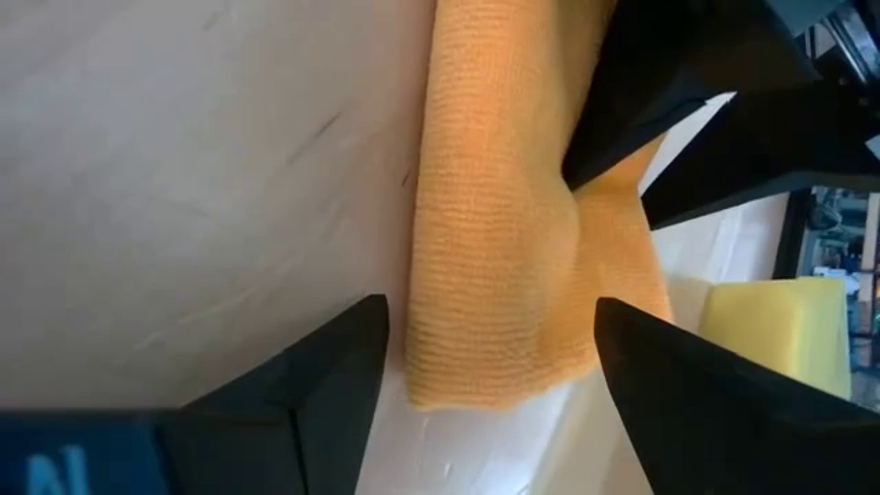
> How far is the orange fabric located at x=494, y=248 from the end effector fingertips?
20 mm.
